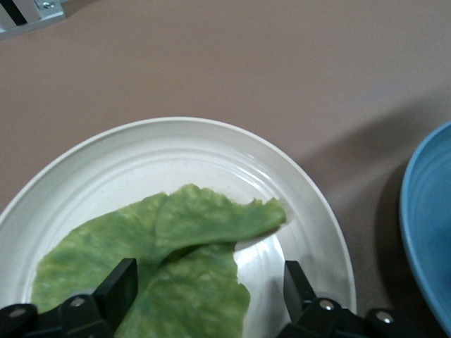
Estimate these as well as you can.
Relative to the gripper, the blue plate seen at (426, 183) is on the right.
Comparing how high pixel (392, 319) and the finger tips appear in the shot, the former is lower.
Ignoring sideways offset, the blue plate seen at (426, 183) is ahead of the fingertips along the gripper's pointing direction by 2.7 cm.
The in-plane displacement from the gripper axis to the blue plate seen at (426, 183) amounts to 14.7 cm to the right and 5.2 cm up.
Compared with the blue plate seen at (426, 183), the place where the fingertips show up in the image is lower.
